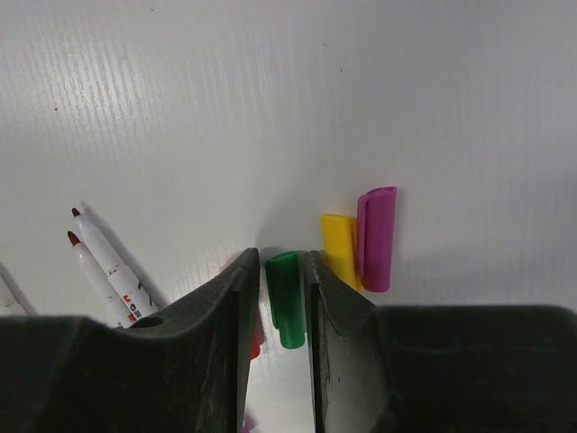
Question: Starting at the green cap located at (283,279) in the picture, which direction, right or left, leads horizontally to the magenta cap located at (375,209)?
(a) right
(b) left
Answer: a

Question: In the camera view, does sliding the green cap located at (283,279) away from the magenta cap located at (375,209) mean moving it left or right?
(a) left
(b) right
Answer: a

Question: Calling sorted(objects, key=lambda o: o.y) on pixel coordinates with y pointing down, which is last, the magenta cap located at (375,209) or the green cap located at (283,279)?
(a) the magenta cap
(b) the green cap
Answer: b

